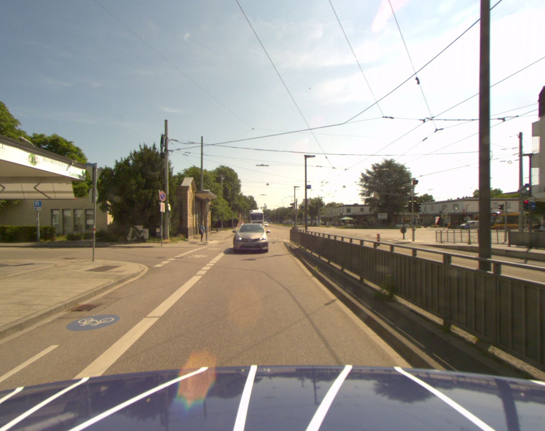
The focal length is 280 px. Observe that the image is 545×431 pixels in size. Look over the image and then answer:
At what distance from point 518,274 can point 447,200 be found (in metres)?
77.5

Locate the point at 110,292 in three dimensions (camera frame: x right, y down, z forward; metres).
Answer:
(-4.05, 1.90, 6.63)

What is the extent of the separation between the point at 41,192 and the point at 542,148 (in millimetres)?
33960

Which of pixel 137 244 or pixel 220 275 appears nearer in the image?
pixel 220 275

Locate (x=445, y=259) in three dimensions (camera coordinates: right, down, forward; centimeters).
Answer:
(778, 201, 1324)

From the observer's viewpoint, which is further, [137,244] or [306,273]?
[137,244]

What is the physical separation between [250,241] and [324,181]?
53.9ft

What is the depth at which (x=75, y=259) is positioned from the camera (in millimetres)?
11560

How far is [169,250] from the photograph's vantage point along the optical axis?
614 inches

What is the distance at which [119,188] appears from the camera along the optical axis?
18961 mm

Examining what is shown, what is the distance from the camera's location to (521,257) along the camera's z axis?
41.6 ft

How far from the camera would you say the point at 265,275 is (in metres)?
8.49

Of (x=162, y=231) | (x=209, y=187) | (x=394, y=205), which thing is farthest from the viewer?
(x=394, y=205)

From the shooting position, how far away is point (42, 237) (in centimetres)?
1785

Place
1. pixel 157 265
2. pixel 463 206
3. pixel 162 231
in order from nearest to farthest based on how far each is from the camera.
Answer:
pixel 157 265 → pixel 162 231 → pixel 463 206

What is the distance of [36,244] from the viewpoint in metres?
17.3

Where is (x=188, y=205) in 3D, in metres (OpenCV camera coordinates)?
(-7.08, -0.83, 22.86)

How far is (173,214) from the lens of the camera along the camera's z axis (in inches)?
845

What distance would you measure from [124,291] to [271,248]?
35.3ft

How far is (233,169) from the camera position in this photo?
61937 millimetres

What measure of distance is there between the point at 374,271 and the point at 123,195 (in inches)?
684

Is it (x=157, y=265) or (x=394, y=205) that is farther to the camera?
(x=394, y=205)

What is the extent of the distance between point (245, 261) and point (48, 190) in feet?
24.9
